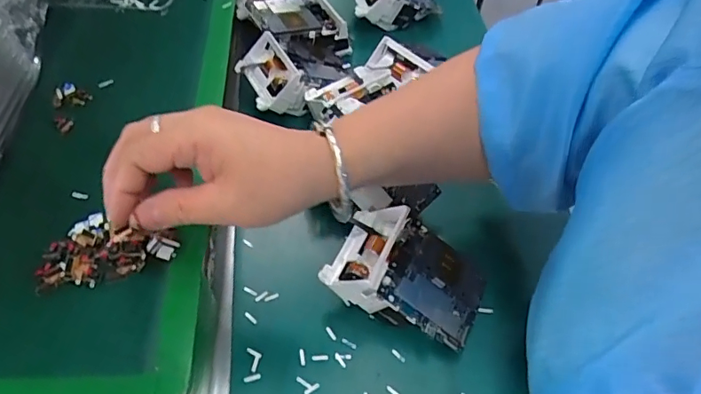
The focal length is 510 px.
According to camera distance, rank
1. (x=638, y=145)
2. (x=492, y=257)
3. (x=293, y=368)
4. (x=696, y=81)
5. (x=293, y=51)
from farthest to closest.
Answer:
1. (x=293, y=51)
2. (x=492, y=257)
3. (x=293, y=368)
4. (x=638, y=145)
5. (x=696, y=81)

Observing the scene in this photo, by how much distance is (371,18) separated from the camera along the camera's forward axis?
60.2cm

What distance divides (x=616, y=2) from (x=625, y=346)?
0.601 ft

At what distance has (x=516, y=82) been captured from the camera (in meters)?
0.301

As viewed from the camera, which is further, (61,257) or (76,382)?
(61,257)

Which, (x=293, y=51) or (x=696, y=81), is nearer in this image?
(x=696, y=81)

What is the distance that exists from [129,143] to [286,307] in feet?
0.581

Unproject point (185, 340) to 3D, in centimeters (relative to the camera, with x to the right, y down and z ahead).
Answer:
(-9.2, 8.0, 28.3)

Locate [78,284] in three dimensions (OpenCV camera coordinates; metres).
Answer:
(-0.160, 0.051, 0.298)

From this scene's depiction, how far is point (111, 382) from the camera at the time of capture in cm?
26.8

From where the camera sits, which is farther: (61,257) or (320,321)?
(320,321)

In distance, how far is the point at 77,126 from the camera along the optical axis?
387 mm

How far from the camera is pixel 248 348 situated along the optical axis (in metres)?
0.371

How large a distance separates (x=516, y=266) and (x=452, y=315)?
0.290 feet

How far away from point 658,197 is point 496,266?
0.205 m

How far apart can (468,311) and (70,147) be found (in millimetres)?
319

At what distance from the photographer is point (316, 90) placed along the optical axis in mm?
492

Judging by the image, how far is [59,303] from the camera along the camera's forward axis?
294 millimetres

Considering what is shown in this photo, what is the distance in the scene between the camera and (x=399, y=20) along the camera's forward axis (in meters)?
0.614

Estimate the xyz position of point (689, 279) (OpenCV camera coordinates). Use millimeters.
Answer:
(142, 35, 213)

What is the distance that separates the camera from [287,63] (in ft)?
1.604

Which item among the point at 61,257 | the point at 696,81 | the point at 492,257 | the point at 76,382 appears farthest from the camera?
the point at 492,257

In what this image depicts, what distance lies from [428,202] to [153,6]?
318 millimetres
